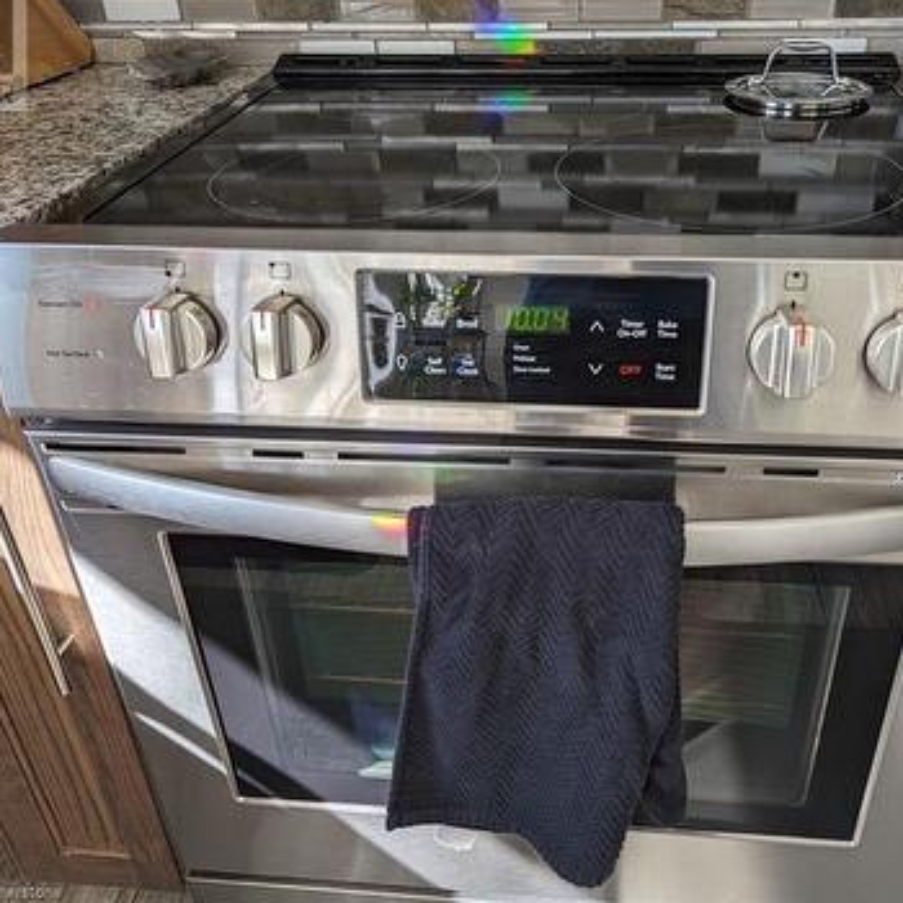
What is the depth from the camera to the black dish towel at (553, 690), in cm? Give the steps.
Opposite edges: (575, 495), (575, 887)
True size parallel to the image plane ≈ 31.1 cm
Size in the image = 887 − 495 = 392 px
Focal length ≈ 960 px
Distance from the camera = focal length × true size / size in the image = 960 × 31.1 / 392 = 76.2 cm
